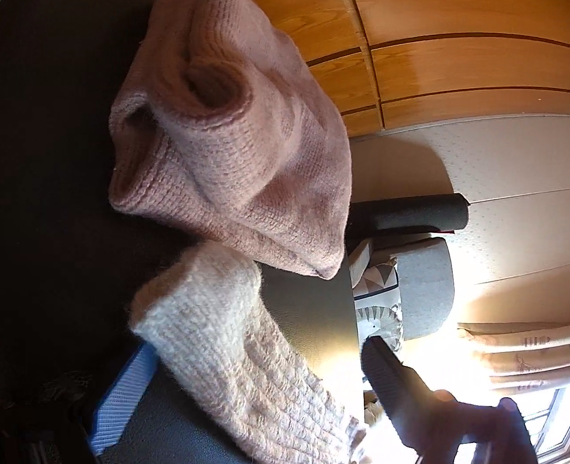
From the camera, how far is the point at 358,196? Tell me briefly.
The depth is 49.7 inches.
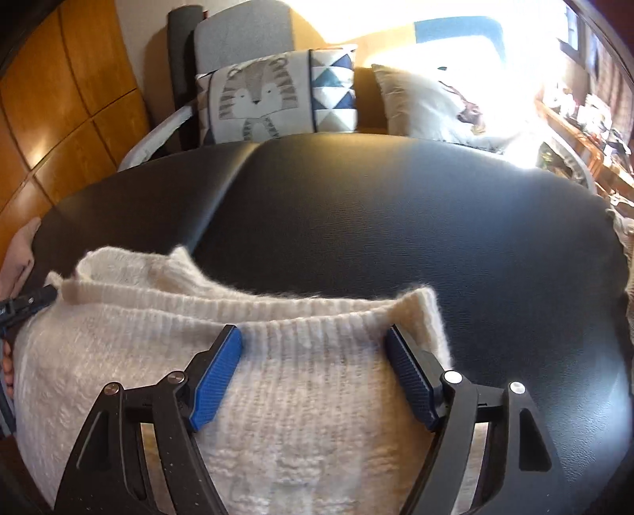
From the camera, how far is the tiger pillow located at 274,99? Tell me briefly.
The depth is 22.2 inches.
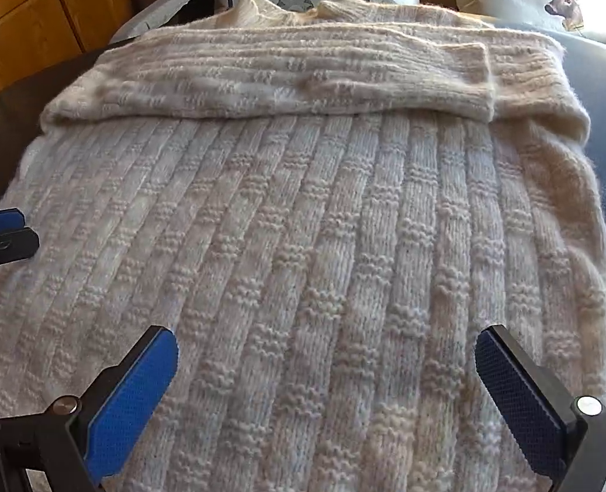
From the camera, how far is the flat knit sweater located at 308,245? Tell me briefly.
The depth is 6.0 inches.
